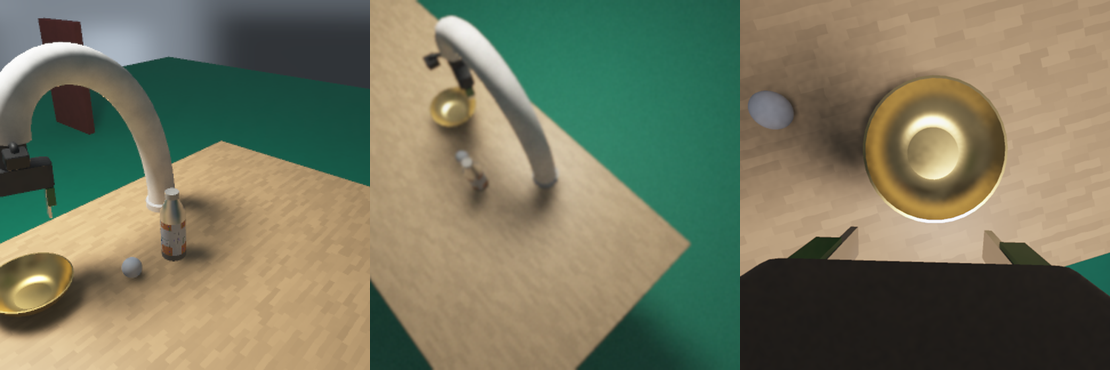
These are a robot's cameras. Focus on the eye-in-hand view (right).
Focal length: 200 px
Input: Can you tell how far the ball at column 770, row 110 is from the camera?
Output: approx. 21.7 centimeters
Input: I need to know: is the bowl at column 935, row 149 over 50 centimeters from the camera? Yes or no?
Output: no
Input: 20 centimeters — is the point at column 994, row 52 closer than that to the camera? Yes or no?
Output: no
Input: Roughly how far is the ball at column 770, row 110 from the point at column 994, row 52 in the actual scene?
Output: approx. 28.0 centimeters
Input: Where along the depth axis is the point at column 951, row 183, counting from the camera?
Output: approx. 27.4 centimeters
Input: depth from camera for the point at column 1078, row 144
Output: approx. 28.6 centimeters
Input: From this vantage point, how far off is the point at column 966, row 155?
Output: approx. 27.3 centimeters
